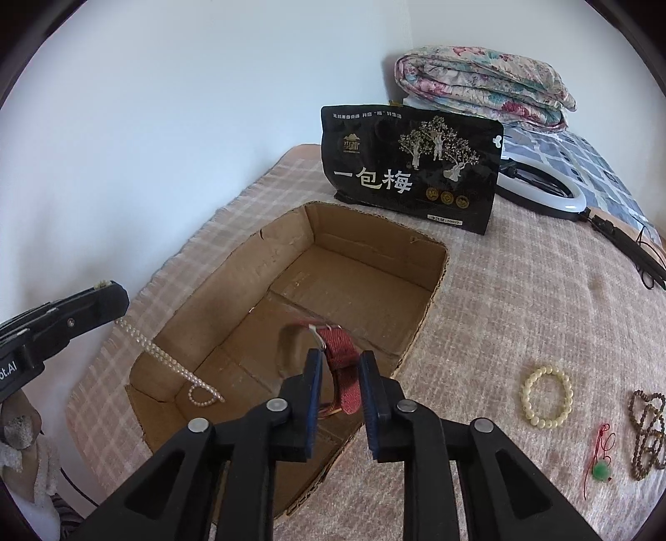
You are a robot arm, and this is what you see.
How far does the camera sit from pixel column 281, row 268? roughly 281 mm
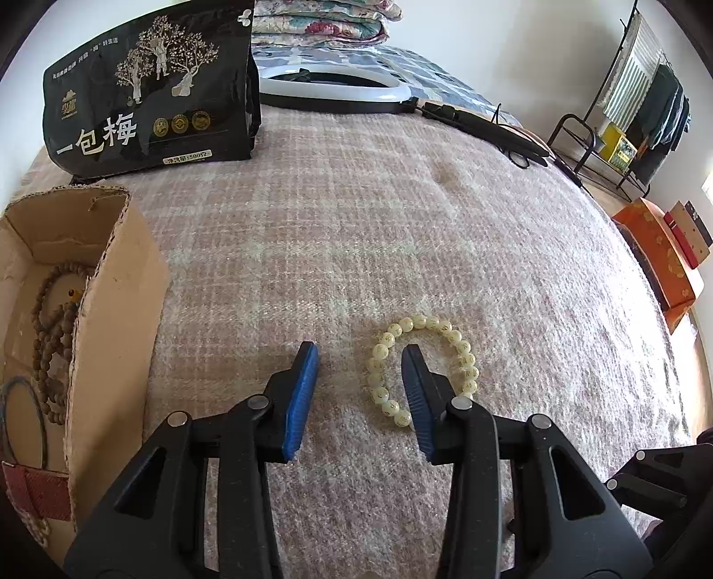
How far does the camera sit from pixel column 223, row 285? roughly 136 mm
